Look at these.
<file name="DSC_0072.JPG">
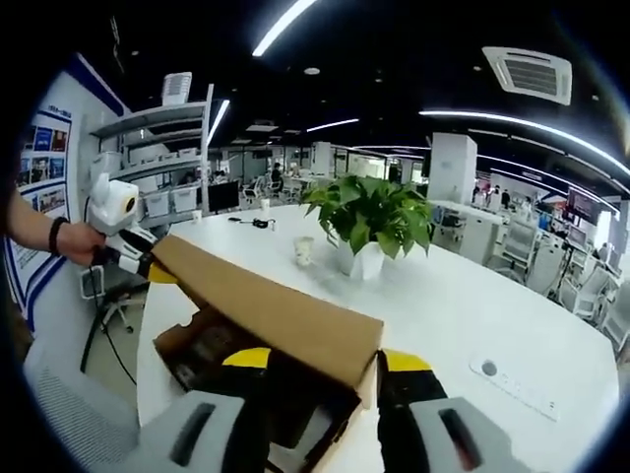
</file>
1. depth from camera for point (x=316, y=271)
65.1 centimeters.
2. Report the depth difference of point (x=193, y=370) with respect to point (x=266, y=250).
-54.2 centimeters.
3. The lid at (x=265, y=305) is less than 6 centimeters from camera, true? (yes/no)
No.
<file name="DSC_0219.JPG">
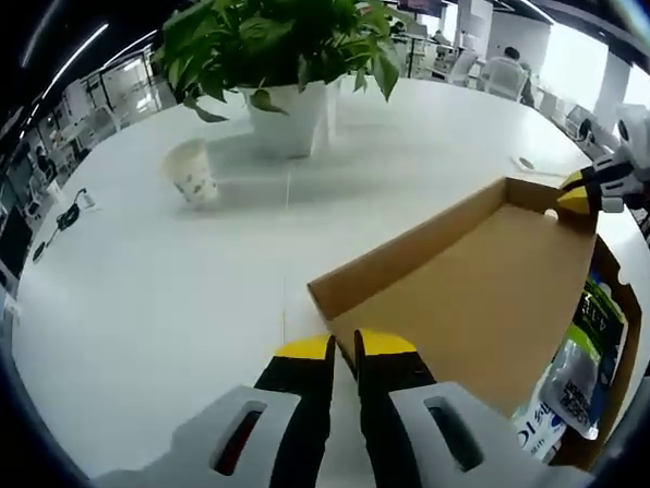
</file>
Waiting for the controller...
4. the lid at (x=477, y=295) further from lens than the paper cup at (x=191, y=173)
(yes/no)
No.
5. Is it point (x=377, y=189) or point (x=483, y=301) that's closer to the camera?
Point (x=483, y=301).
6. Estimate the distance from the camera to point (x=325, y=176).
31.9 centimeters.
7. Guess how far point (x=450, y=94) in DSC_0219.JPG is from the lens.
58.9 centimeters.
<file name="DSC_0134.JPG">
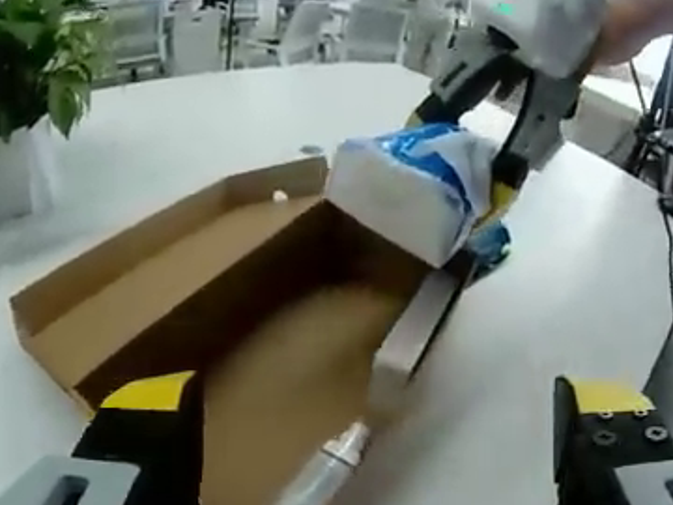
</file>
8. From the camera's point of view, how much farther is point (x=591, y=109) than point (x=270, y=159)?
137.9 centimeters.
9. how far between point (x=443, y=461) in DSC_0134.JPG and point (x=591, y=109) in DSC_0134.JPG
252.3 centimeters.
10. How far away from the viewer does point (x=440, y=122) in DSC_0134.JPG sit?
28.1 centimeters.
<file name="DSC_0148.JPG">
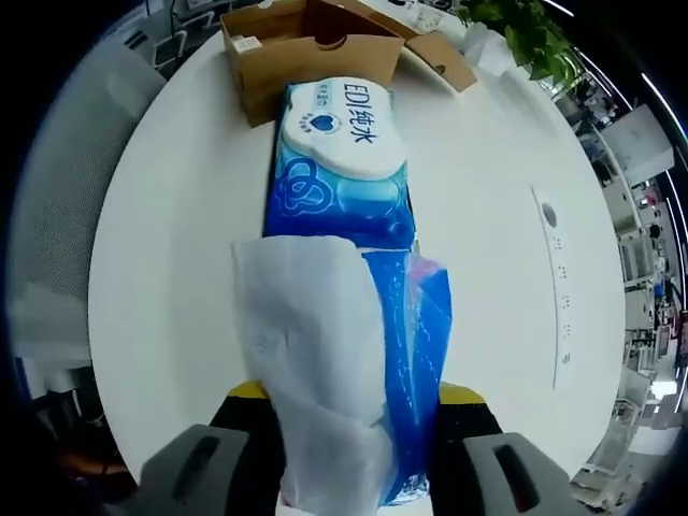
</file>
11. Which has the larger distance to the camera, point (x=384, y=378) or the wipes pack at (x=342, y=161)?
The wipes pack at (x=342, y=161).
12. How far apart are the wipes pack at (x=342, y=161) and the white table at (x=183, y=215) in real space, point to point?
14.6 centimeters.
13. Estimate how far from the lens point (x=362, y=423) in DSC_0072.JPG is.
22.2 centimeters.
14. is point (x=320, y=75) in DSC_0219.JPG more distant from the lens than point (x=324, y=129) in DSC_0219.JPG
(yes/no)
No.
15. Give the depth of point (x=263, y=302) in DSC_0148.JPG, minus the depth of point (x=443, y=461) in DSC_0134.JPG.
-18.5 centimeters.
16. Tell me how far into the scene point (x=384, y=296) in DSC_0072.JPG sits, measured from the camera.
53.7 centimeters.
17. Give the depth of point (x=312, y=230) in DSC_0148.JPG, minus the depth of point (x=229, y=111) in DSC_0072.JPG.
-354.9 centimeters.
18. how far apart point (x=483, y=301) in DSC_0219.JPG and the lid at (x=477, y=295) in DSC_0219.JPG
0.9 centimeters.
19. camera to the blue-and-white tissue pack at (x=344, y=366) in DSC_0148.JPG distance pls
6.5 centimeters.
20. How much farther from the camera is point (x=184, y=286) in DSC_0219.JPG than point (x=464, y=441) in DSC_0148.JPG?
17.4 centimeters.
